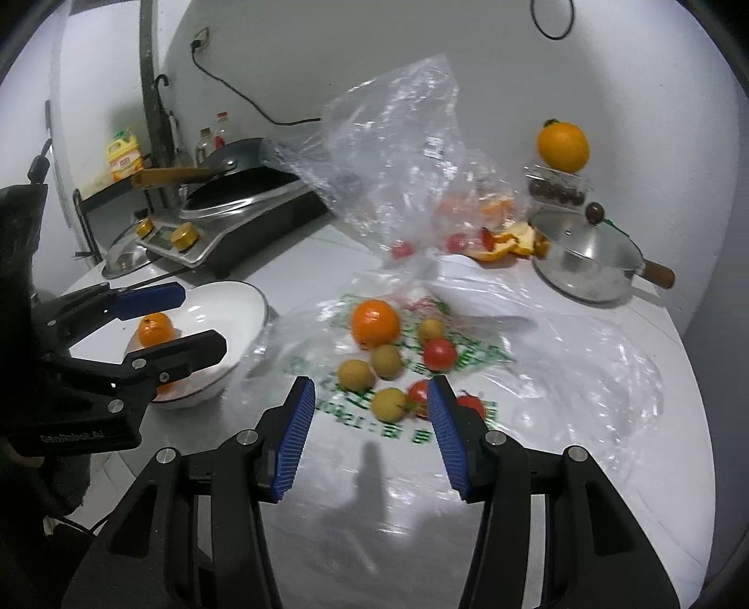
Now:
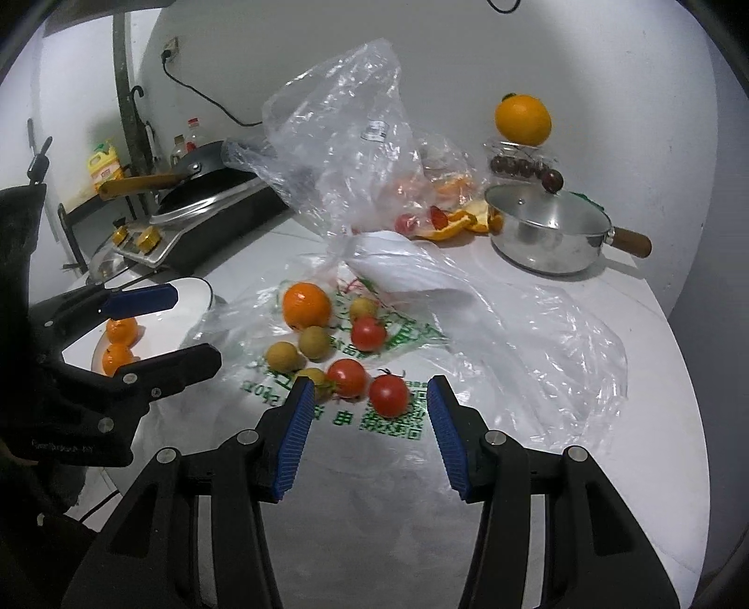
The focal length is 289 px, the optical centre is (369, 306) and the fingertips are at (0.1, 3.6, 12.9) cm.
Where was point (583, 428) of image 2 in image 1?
[627, 443]
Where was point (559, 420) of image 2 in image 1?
[607, 436]
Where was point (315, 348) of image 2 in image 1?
[392, 368]
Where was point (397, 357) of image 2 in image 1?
[465, 377]
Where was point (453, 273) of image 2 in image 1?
[522, 301]
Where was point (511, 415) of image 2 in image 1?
[569, 432]
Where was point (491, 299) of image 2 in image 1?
[552, 326]
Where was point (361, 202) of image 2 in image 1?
[418, 218]
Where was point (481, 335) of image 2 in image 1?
[542, 359]
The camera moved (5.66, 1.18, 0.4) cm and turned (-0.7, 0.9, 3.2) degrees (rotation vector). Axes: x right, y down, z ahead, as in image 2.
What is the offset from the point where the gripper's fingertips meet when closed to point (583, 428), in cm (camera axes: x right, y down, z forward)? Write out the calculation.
Same point in image 1: (627, 443)
Lens distortion: too large to triangulate
Estimated depth: about 11.5 cm
Right of the camera: about 11.7 cm
Down from the camera: about 6.7 cm
Offset = (right, down, depth) - fingertips = (11.7, 6.7, 11.5) - (0.1, 3.6, 12.9) = (11.6, 3.1, -1.4) cm
Would closing now pinch that exact spot? no
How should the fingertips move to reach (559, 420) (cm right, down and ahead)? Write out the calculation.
Same point in image 1: (607, 436)
Lens distortion: too large to triangulate
Estimated depth: about 13.4 cm
Right of the camera: about 11.3 cm
Down from the camera: about 6.8 cm
Offset = (right, down, depth) - fingertips = (11.3, 6.8, 13.4) - (0.1, 3.6, 12.9) = (11.2, 3.2, 0.5) cm
Would closing now pinch that exact spot? no
